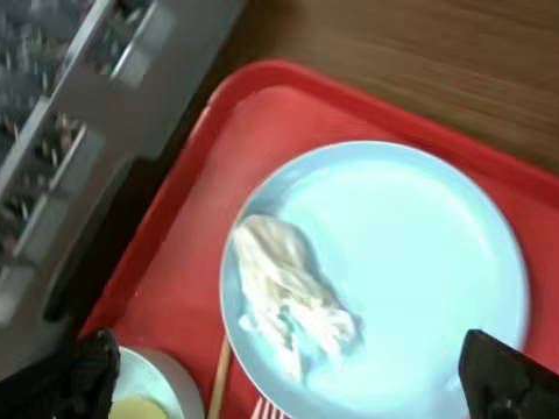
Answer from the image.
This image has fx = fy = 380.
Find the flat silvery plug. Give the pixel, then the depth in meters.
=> No flat silvery plug in view, so I can't say.
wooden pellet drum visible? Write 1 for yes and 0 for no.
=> 0
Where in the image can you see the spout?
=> I can't spot any spout.
